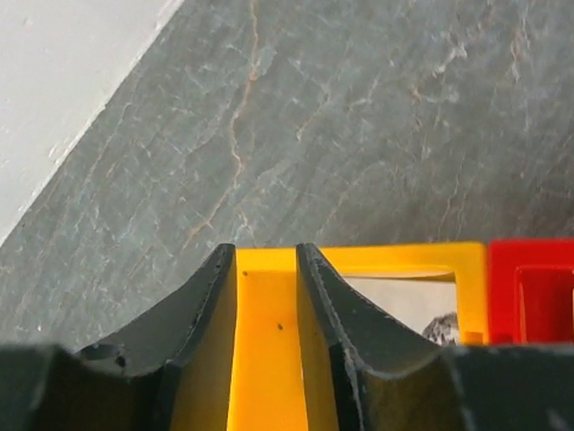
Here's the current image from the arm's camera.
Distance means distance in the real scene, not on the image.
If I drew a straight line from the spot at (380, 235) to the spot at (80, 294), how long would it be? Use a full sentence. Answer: The distance of the spot at (380, 235) from the spot at (80, 294) is about 28.6 centimeters.
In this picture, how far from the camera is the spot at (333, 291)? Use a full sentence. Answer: The spot at (333, 291) lies at roughly 10.5 centimeters from the camera.
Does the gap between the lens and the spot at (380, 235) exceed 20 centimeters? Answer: yes
